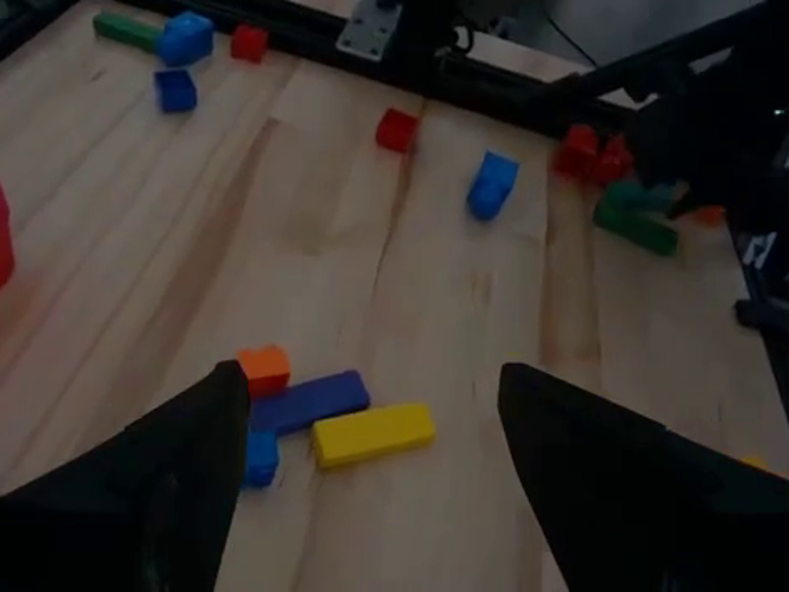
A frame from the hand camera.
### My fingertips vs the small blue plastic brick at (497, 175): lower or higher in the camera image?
The fingertips are lower in the camera image.

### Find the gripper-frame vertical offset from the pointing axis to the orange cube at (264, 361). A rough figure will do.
You'd move 0.09 metres down.

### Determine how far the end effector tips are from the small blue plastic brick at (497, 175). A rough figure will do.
0.40 metres in a straight line.

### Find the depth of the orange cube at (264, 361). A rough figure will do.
The depth is 0.33 metres.

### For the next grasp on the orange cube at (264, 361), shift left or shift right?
Left, as far as I can tell.

